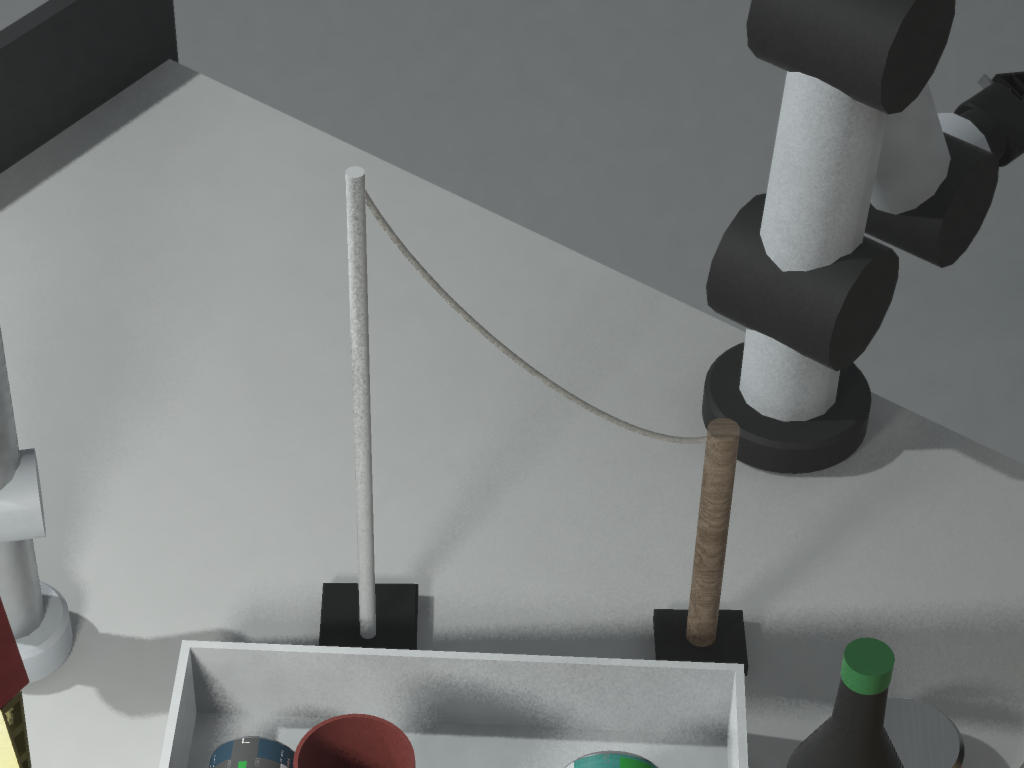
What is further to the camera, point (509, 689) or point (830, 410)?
point (830, 410)

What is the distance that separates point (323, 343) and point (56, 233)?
286mm

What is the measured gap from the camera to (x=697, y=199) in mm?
3593

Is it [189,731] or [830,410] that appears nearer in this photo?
[189,731]

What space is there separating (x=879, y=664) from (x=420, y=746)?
1.450ft

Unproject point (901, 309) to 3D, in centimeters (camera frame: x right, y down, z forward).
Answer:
(54.9, -10.5, 341.8)

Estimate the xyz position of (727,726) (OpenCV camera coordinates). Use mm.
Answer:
(156, 249, 1759)

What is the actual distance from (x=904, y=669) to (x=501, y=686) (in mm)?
313

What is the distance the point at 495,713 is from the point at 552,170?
6.433 ft

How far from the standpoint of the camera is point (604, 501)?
194.3 centimetres

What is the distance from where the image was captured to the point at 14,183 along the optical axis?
222.8 cm

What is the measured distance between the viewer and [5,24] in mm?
3887

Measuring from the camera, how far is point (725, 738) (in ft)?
5.785

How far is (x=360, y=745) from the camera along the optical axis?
5.413 feet

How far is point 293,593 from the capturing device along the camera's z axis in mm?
1863

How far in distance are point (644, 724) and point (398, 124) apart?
2074 millimetres

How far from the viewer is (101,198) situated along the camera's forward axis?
2215 mm

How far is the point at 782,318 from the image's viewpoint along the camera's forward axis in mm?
1877

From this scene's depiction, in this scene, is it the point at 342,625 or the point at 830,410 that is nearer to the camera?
the point at 342,625

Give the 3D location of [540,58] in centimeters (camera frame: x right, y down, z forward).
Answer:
(4.5, -51.7, 384.9)

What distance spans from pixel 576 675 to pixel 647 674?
0.166 feet
